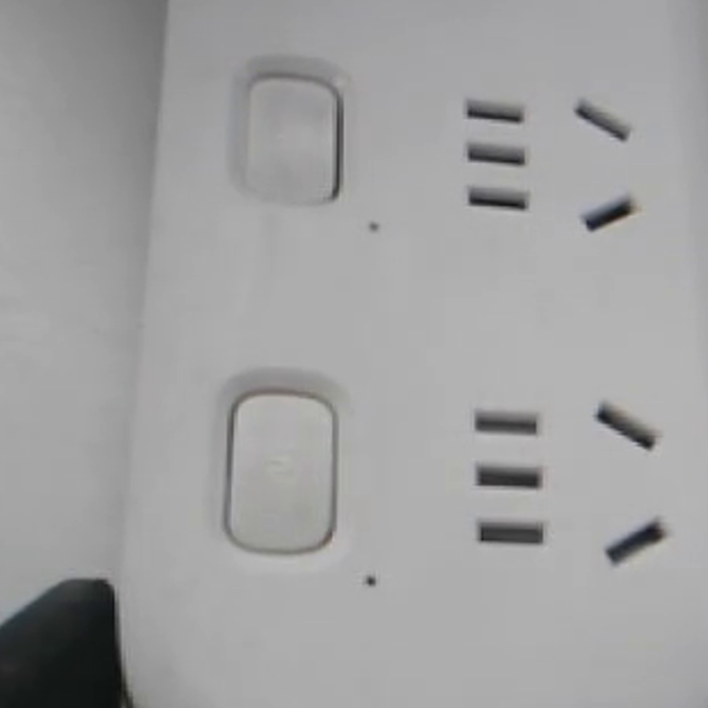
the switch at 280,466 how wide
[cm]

1.0 cm

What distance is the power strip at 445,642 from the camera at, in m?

0.103 m

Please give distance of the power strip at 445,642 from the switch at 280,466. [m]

0.023 m

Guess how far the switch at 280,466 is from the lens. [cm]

10.7 cm

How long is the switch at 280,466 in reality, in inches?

0.6 in

